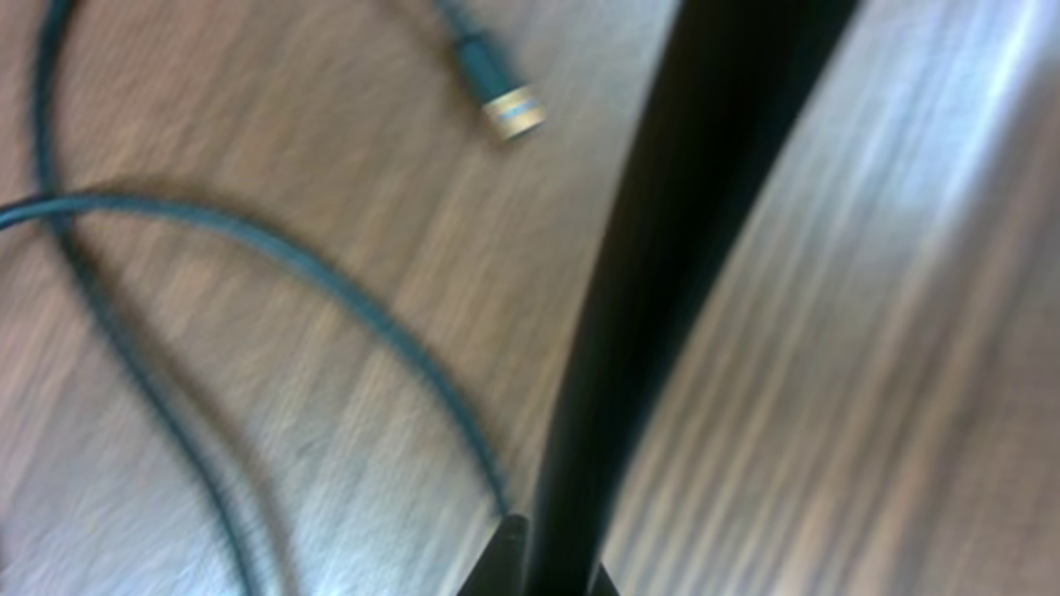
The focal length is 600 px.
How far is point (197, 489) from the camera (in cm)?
17.4
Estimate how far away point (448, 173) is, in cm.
18.2
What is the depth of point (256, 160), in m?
0.178
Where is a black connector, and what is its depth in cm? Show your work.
Pixel: (505, 100)
Opposite edges: (464, 78), (502, 53)
Apparent span = sqrt((502 - 464)^2 + (78 - 53)^2) = 45 px
Actual span ≈ 1.4 cm
Distance = focal length * actual span / apparent span = 600 * 1.4 / 45 = 18.7 cm
